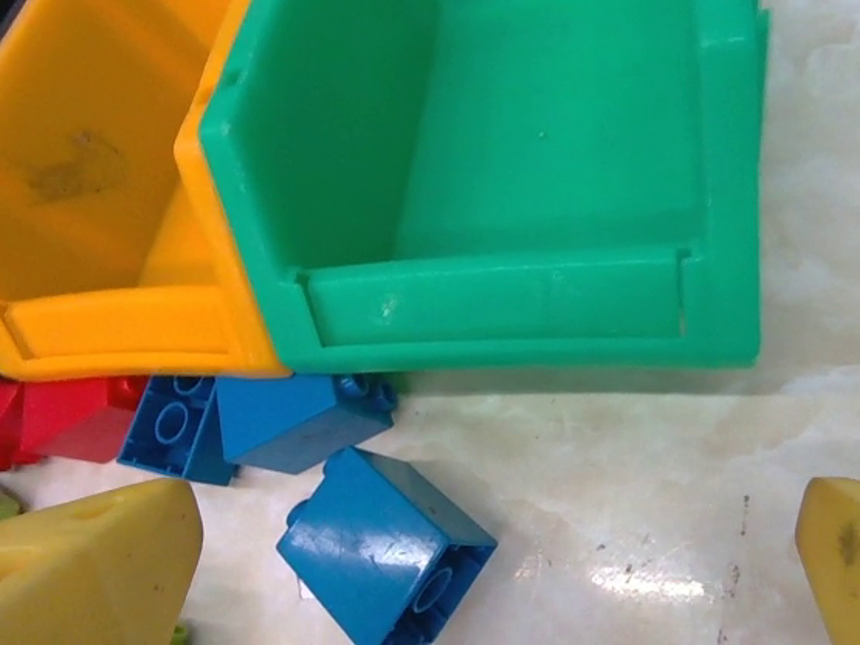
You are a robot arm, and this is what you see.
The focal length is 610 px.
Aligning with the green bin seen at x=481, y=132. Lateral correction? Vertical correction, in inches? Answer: 0.2 inches left and 1.0 inches up, then it's aligned.
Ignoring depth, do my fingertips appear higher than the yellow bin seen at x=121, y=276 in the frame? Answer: No.
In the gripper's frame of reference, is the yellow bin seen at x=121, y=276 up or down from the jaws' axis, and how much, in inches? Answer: In the end effector's frame, the vertical correction needed to align with the yellow bin seen at x=121, y=276 is 1.3 inches down.
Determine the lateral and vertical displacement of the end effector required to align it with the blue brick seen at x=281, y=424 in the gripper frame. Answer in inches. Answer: The alignment correction needed for the blue brick seen at x=281, y=424 in the gripper's own frame is 2.4 inches left and 1.5 inches down.
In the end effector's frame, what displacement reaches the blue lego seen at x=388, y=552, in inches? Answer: Looks like 1.0 inches left, 1.9 inches down and 1.3 inches forward.
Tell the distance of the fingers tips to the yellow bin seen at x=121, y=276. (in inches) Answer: 8.5 inches, roughly.
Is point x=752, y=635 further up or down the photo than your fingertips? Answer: Point x=752, y=635 is further down in the photo.
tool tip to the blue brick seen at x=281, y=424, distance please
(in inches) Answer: Estimated at 3.8 inches.
